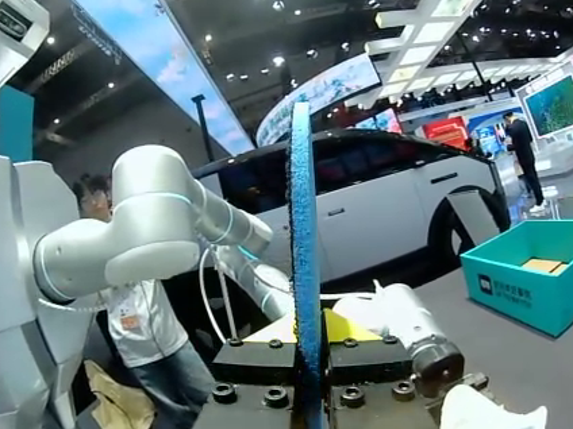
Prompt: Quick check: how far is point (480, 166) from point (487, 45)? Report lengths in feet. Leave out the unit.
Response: 21.6

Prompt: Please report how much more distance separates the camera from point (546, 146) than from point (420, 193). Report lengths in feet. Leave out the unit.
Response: 7.3

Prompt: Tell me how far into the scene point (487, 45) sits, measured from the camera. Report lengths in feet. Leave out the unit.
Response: 18.9

